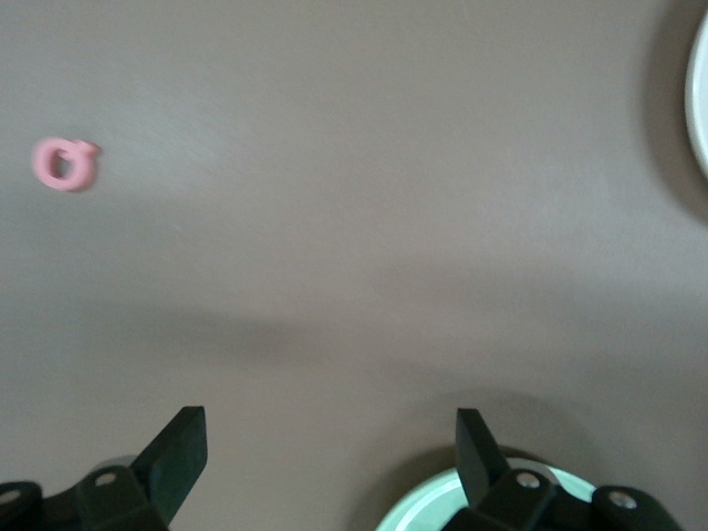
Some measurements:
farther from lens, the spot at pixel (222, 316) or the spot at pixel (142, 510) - the spot at pixel (222, 316)
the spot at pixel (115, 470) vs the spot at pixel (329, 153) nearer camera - the spot at pixel (115, 470)
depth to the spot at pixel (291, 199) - 0.279 m
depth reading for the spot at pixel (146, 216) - 0.280 m
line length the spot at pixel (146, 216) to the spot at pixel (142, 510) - 0.232 m
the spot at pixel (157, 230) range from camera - 0.282 m
